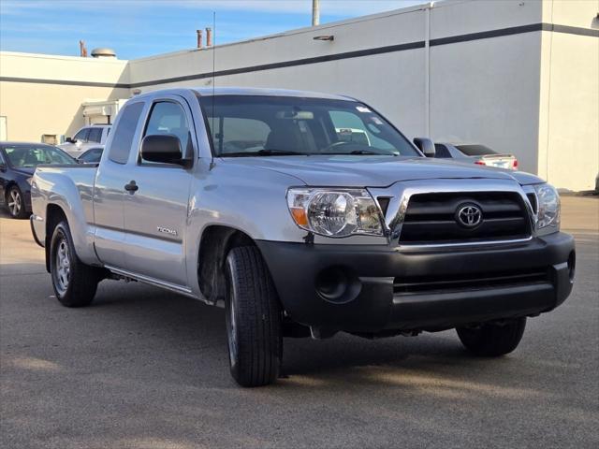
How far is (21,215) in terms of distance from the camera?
672 inches

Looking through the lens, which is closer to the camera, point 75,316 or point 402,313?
point 402,313

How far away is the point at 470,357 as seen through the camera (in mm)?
5852

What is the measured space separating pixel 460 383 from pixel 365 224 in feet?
4.59

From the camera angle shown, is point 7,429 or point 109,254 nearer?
point 7,429

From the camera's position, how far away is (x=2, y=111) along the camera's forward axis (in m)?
38.8

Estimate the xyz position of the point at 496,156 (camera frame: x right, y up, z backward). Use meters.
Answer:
(4.39, 1.51, -18.06)

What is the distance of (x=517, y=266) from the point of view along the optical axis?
473cm

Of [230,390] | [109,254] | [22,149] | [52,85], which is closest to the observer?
[230,390]

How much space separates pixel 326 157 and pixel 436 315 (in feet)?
4.89

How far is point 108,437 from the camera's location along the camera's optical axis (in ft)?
13.7

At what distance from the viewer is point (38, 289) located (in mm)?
8688

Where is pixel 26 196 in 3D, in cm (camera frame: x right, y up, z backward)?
(-568, 57, -1688)

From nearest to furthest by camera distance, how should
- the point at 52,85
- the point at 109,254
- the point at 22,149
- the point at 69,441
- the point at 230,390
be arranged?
1. the point at 69,441
2. the point at 230,390
3. the point at 109,254
4. the point at 22,149
5. the point at 52,85

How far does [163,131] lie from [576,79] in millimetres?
20383

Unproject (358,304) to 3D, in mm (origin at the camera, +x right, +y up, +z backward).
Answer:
(322, -433, -4391)

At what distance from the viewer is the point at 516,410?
15.0 ft

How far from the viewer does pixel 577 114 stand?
24297 millimetres

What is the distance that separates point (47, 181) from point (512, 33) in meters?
18.5

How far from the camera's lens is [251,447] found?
158 inches

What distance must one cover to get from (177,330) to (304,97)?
85.7 inches

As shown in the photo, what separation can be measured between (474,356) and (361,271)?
1.90 m

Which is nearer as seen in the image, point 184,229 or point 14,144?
point 184,229
